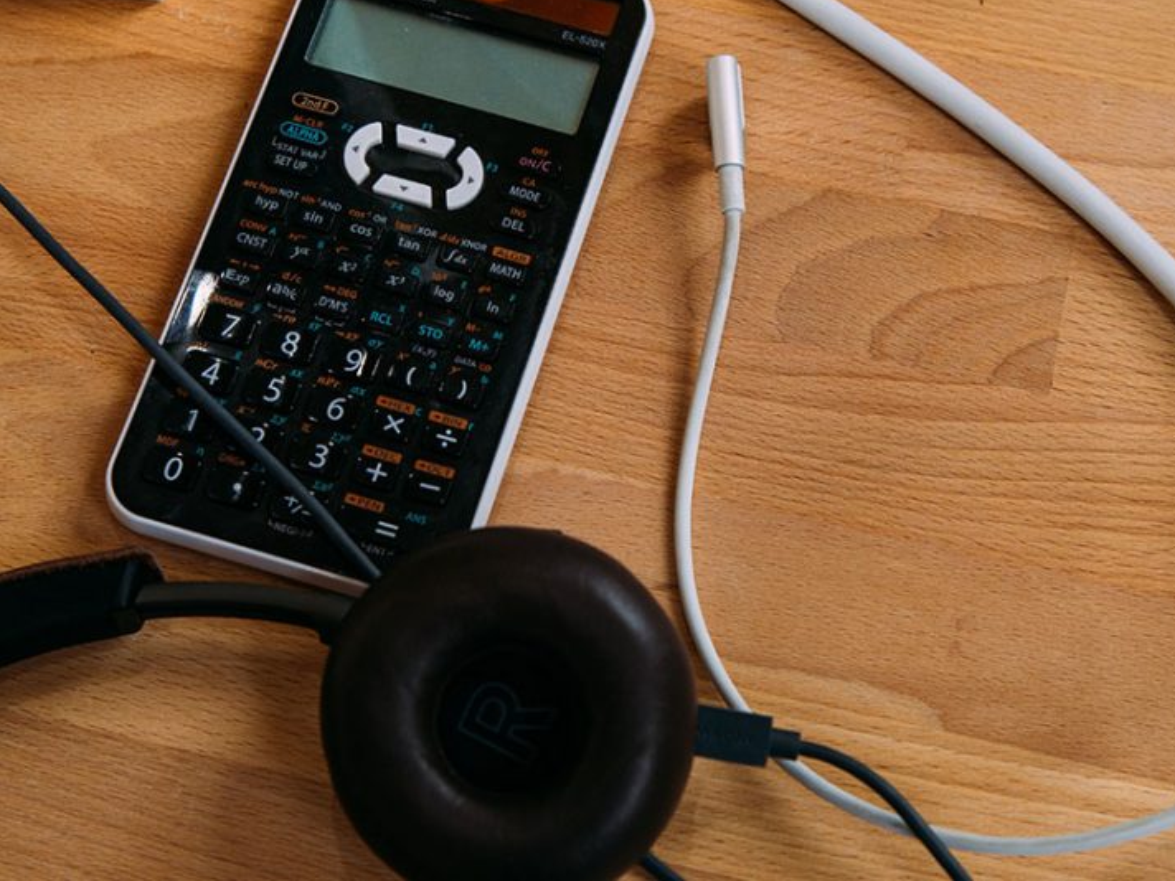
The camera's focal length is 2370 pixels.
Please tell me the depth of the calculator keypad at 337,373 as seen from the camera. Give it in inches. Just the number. 21.3
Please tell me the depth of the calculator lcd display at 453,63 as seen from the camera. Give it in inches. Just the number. 22.6
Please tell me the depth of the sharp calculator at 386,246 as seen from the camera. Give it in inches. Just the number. 21.8
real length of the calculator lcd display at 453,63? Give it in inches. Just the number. 2.6
